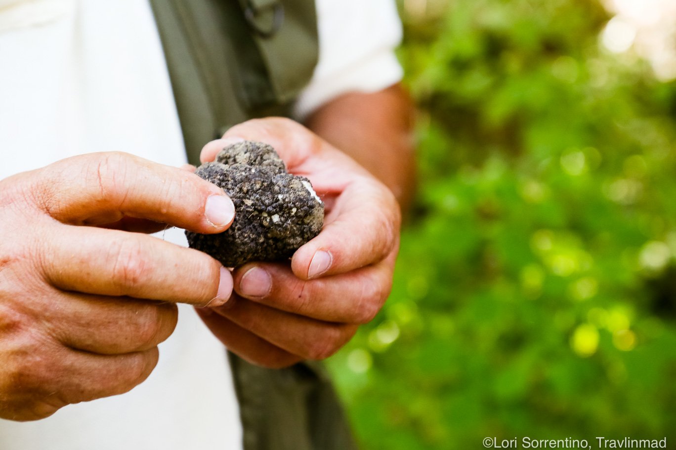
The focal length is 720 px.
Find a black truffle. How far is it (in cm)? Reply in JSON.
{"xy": [259, 207], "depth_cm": 27.1}
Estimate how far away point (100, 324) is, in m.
0.238
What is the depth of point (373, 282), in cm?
30.0
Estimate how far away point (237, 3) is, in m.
0.352
